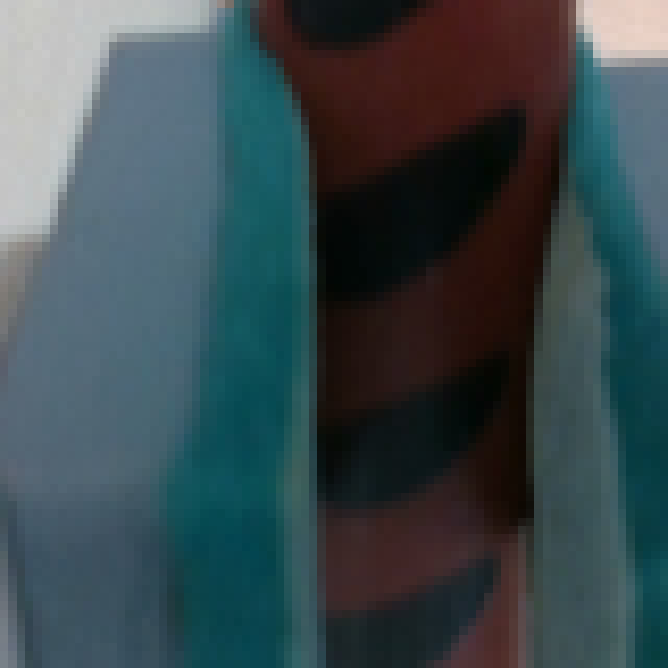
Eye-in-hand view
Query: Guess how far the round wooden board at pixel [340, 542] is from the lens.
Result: The camera can't see the round wooden board from here.
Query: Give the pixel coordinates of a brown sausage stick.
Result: [413, 212]
